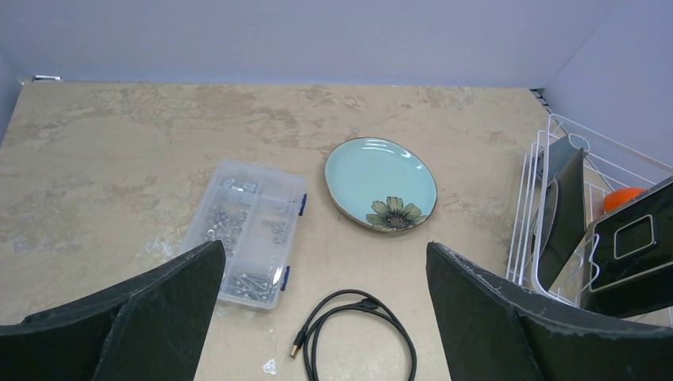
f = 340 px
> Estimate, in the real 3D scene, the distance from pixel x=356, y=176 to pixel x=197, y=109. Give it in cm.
31.6
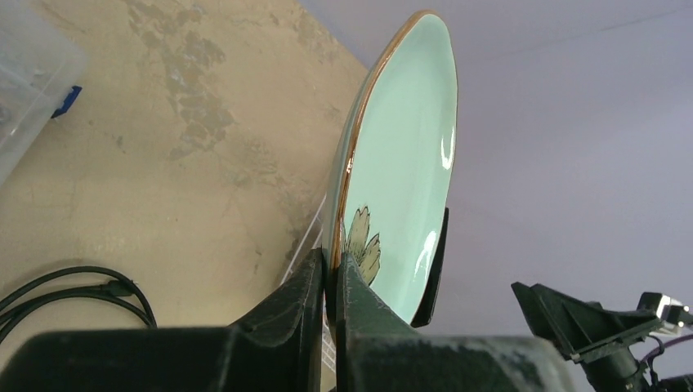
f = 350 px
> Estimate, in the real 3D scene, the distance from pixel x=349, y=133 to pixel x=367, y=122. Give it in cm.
4.0
